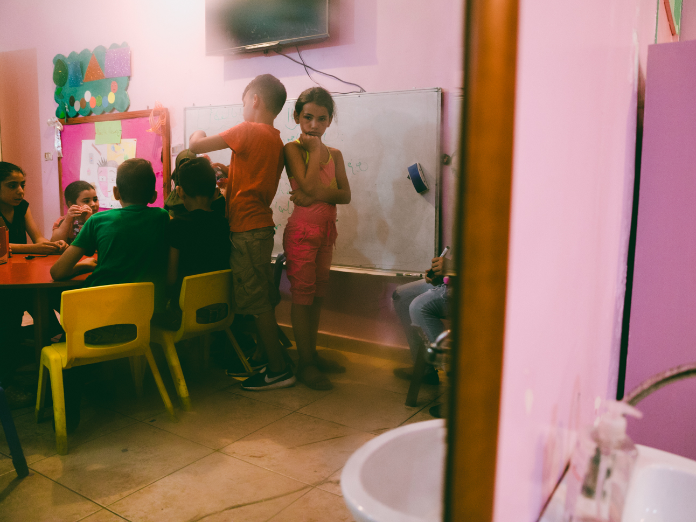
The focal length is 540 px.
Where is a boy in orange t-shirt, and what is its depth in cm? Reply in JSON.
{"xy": [255, 217], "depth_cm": 219.4}
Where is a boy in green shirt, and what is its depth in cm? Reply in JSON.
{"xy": [118, 257], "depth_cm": 192.2}
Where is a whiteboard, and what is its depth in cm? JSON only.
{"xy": [369, 171], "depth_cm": 253.6}
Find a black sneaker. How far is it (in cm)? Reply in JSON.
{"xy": [269, 380], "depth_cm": 227.5}
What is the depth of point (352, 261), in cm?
261.0
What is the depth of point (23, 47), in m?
3.550
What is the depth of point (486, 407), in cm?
68.5
